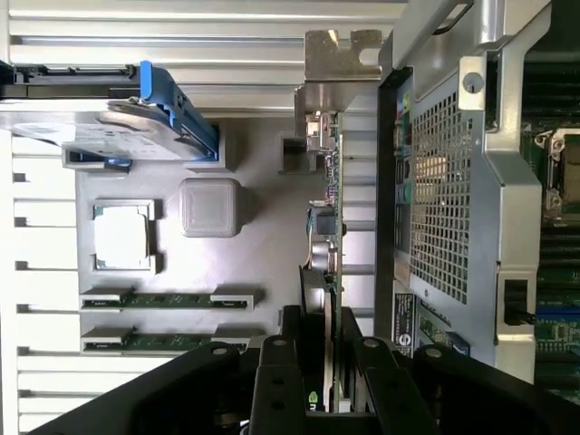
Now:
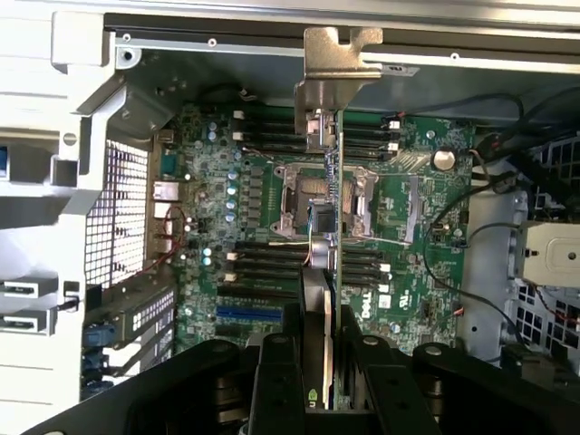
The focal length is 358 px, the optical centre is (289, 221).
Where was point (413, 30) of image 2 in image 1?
out of view
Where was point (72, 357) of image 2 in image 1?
hidden
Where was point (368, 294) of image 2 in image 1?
out of view
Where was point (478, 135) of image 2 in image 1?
out of view
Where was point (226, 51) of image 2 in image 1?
out of view
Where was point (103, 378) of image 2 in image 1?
hidden
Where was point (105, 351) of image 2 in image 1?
hidden
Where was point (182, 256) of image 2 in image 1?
hidden
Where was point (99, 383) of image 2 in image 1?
hidden
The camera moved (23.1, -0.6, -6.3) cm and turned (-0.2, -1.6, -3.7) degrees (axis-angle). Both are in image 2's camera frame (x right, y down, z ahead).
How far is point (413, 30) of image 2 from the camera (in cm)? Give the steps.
In image 1: out of view, so can't triangulate
Depth ≈ 19.7 cm
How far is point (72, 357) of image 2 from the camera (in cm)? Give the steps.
In image 1: hidden, so can't triangulate
Depth ≈ 21.2 cm
